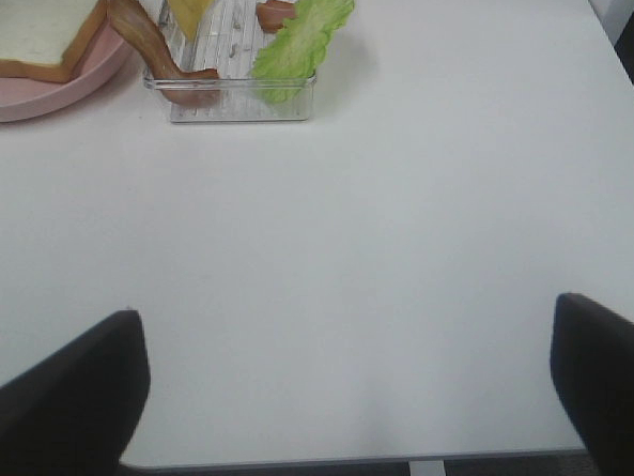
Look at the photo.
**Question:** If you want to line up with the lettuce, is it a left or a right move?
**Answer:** Left.

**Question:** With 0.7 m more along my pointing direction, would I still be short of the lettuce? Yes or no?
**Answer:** No.

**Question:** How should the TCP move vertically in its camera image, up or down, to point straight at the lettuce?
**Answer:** Up.

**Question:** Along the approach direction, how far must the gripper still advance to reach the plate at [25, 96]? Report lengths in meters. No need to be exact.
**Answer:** Approximately 0.36 m.

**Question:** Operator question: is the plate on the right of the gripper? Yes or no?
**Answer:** No.

